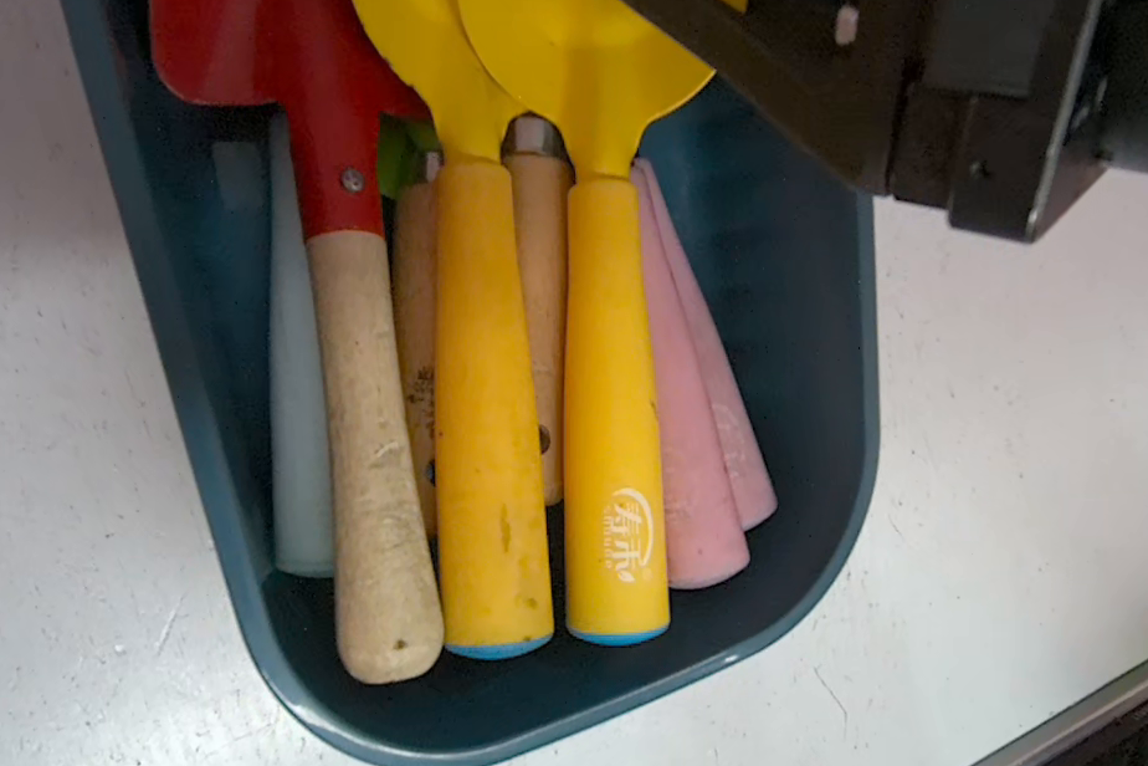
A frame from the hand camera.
Would you mind estimating how wide the yellow shovel handle is? Reply in plain English. To grasp the yellow shovel handle, the gripper must open about 0.021 m.
